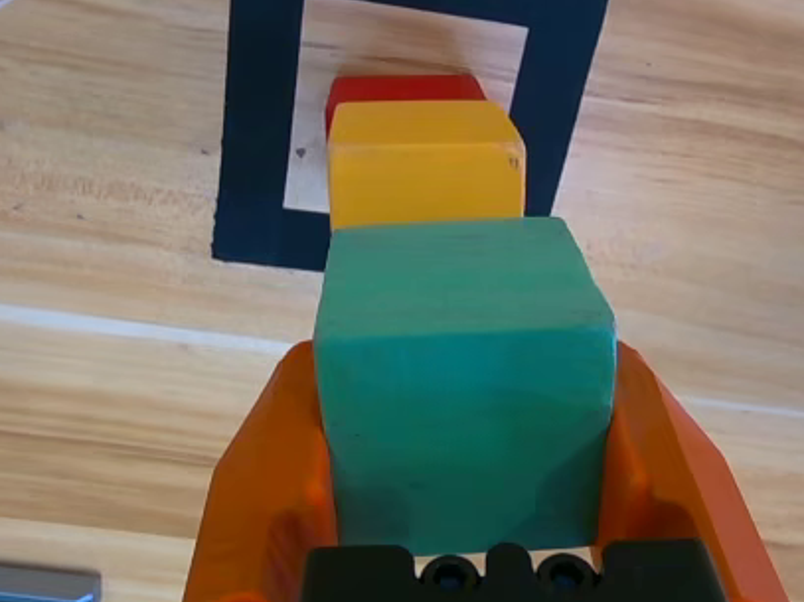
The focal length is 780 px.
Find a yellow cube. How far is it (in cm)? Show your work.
Position in the image: (411, 162)
Edge pixels: (328, 166), (523, 157)
Size in the image = √((523 - 328)² + (166 - 157)²) = 195 px
Real size ≈ 3.8 cm
Distance from the camera = focal length × real size / size in the image = 780 × 3.8 / 195 = 15.2 cm
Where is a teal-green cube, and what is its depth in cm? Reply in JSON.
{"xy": [463, 334], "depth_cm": 10.6}
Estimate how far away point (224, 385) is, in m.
0.267
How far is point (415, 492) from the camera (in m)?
0.117
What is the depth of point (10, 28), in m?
0.212
